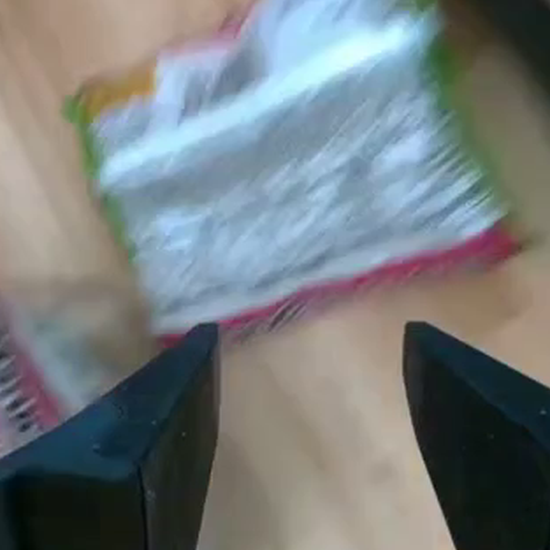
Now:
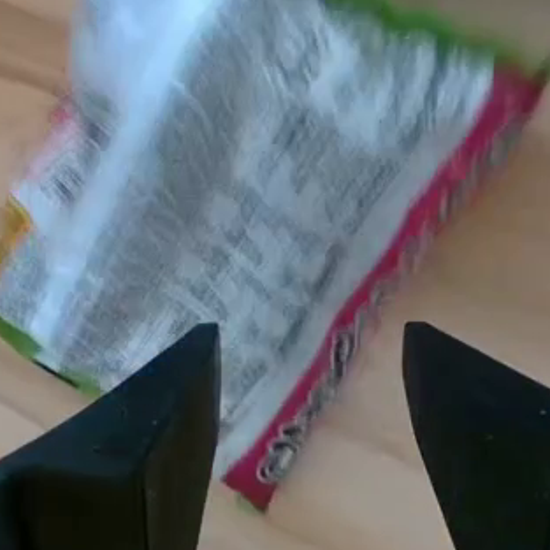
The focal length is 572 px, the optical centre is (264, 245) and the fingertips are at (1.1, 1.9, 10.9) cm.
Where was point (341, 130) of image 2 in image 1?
[384, 192]
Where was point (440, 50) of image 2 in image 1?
[478, 185]
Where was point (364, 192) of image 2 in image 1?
[367, 233]
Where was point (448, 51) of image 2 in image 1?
[479, 191]
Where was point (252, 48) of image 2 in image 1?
[370, 102]
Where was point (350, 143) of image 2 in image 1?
[382, 201]
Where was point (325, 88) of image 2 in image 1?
[392, 162]
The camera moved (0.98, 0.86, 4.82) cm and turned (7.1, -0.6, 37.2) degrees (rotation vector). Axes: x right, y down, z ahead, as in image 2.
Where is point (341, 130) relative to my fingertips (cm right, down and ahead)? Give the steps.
In image 1: (384, 192)
Lens distortion: small
With the camera's turn undone = (384, 192) rotated by (-7.1, 0.6, -37.2) degrees = (355, 195)
Parallax in y = 195 - 130 = 65 px
Pixels from centre = 195 - 245 = -50 px
Depth = (focal length * move down - pixels from centre * move ahead) / parallax = (572 * 0.86 - (-50) * 4.82) / 65 = (491.92 - (-241)) / 65 = 732.92 / 65 = 11.3 cm
Right of the camera = (x - centre x) * depth / focal length = (341 - 264) * 11.3 / 572 = 1.5 cm
Down from the camera = (y - centre y) * depth / focal length = (130 - 245) * 11.3 / 572 = -2.3 cm
From the fingertips = (right, down, depth) - fingertips = (1.5, -2.3, 11.3) - (1.1, 1.9, 10.9) = (0.4, -4.2, 0.4) cm
If I closed now, would that point be between the fingertips? no
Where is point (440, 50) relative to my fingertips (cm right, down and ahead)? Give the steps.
In image 1: (478, 185)
Lens distortion: small
With the camera's turn undone = (478, 185) rotated by (-7.1, 0.6, -37.2) degrees = (424, 134)
Parallax in y = 134 - 50 = 84 px
Pixels from centre = 134 - 245 = -111 px
Depth = (focal length * move down - pixels from centre * move ahead) / parallax = (572 * 0.86 - (-111) * 4.82) / 84 = (491.92 - (-535.02)) / 84 = 1026.94 / 84 = 12.2 cm
Right of the camera = (x - centre x) * depth / focal length = (440 - 264) * 12.2 / 572 = 3.8 cm
Down from the camera = (y - centre y) * depth / focal length = (50 - 245) * 12.2 / 572 = -4.2 cm
From the fingertips = (right, down, depth) - fingertips = (3.8, -4.2, 12.2) - (1.1, 1.9, 10.9) = (2.7, -6.1, 1.3) cm
If I closed now, would that point be between the fingertips? no
